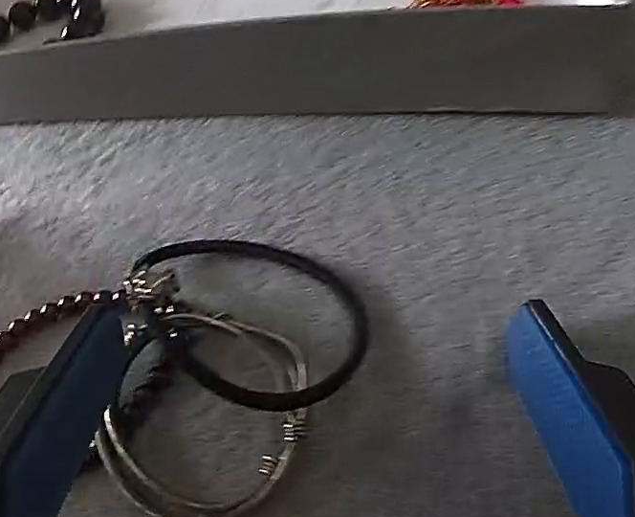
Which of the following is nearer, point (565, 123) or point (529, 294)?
point (529, 294)

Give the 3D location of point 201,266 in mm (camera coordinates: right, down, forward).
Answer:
(-30, 2, 152)

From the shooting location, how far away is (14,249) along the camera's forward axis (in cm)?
17.0

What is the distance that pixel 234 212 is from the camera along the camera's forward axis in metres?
0.161

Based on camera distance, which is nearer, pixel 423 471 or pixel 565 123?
pixel 423 471

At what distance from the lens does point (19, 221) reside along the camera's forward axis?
177mm

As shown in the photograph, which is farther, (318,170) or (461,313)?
(318,170)

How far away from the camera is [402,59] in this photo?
0.149 metres

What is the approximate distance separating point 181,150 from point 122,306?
57 millimetres

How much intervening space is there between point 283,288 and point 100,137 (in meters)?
0.095

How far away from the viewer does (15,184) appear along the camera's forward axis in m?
0.188

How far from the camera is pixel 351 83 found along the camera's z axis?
0.160m

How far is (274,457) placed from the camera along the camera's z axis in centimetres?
12.0

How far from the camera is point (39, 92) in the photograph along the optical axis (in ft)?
0.610

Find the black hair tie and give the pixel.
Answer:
[279, 320]

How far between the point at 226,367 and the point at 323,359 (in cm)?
2.3

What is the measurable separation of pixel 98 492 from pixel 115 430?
1.6 centimetres

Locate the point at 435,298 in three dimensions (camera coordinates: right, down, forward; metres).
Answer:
(0.027, 0.009, 0.134)
